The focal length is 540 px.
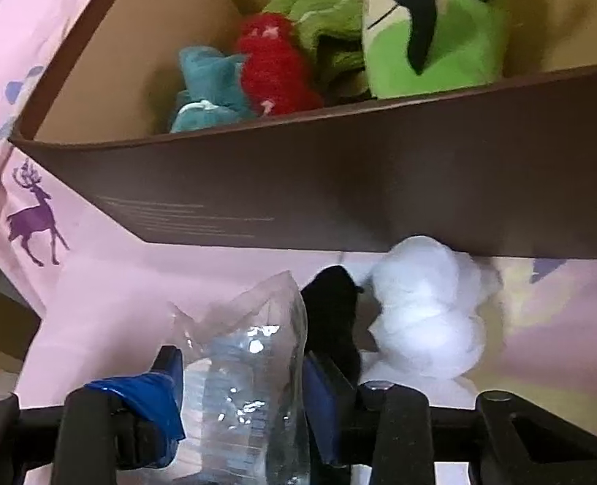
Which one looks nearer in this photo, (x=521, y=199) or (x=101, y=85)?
(x=521, y=199)

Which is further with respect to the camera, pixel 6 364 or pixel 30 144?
pixel 6 364

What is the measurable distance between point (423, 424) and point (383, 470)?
0.016m

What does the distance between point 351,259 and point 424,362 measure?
0.079 meters

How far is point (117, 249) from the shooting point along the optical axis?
330mm

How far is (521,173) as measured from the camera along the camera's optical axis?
14.6 cm

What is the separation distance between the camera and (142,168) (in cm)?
20.2

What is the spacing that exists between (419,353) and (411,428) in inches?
3.81

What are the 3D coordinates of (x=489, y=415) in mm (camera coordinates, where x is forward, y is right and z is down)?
(84, 32, 29)

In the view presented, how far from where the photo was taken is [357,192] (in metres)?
0.182

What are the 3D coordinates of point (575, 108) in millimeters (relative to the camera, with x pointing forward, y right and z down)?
(115, 67, -31)

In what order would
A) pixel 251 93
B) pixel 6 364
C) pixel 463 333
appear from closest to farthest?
pixel 463 333 → pixel 251 93 → pixel 6 364

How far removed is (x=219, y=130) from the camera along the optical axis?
0.159 m

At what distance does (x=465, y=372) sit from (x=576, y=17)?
19.8 cm

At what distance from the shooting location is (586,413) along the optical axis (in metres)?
0.168

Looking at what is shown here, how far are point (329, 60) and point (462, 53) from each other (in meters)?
0.106

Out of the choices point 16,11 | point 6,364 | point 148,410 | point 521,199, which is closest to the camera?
point 148,410

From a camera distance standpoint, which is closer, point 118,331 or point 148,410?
point 148,410

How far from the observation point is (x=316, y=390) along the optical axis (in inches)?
4.45

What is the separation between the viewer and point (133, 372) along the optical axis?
27.5 centimetres

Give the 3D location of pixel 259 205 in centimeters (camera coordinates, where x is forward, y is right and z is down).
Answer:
(21.3, -1.5, -1.5)

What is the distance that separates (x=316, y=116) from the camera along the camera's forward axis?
141mm

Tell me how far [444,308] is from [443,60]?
95mm
